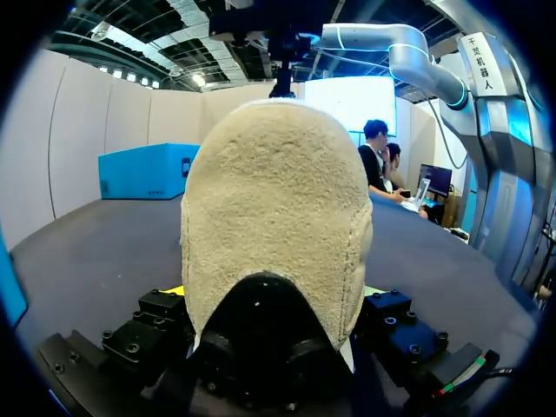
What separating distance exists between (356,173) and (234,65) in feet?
14.53

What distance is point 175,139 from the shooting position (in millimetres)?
2236

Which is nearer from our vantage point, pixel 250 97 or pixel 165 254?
pixel 165 254

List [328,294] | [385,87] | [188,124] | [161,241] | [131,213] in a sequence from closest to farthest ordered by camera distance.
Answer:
[328,294]
[161,241]
[131,213]
[385,87]
[188,124]

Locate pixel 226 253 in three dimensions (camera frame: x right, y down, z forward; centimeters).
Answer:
(-1.5, 1.3, 5.4)

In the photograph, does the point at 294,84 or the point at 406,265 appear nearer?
the point at 406,265

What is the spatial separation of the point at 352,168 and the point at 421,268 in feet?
0.67

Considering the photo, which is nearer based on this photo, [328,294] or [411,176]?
[328,294]

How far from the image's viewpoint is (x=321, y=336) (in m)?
0.05

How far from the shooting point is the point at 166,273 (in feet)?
0.49

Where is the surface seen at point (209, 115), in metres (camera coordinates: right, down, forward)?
(-0.995, -1.449, 2.350)

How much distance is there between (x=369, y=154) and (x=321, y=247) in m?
1.46

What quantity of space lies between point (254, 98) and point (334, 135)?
8.495ft

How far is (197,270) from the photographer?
0.06 m

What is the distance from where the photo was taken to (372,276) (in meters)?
0.16

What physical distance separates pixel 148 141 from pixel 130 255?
265.2 cm

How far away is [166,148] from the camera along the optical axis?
36.2cm

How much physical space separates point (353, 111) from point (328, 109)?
285mm

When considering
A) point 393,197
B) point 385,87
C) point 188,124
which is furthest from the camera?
point 188,124

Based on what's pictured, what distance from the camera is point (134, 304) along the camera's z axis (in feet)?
0.33

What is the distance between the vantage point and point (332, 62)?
2678 mm

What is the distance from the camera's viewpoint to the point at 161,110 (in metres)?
1.93

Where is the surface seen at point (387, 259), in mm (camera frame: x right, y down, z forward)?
(137, 57, 191)
